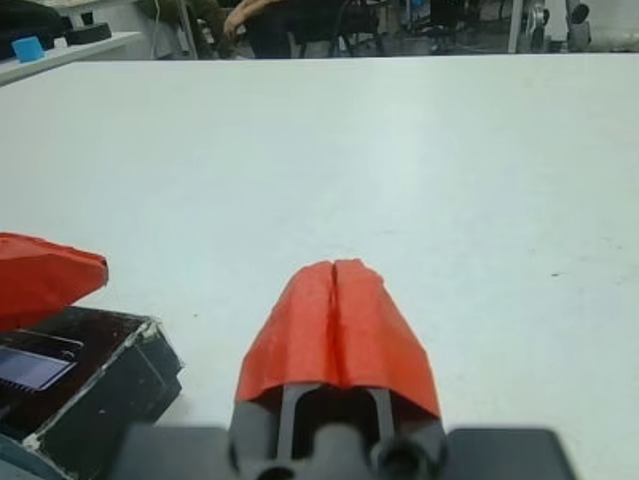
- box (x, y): <120, 404>
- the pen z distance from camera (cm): Not in view.
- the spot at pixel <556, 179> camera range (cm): 29.4
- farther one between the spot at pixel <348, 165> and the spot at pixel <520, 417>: spot at pixel <348, 165>
